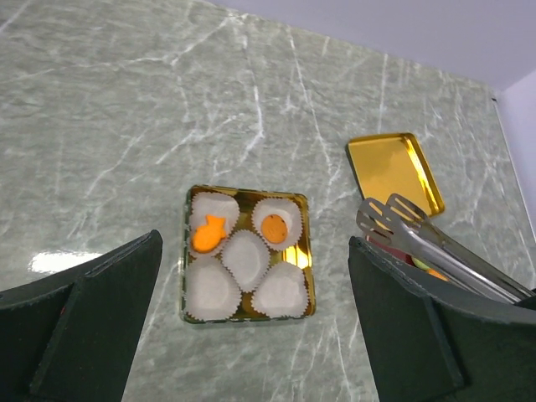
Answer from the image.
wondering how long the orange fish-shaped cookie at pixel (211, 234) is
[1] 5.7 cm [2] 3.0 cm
1

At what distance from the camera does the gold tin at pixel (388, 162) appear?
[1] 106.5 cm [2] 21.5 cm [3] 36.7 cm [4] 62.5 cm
4

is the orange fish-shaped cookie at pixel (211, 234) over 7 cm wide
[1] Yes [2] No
2

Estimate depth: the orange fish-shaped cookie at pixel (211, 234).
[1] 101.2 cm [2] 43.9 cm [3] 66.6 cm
2

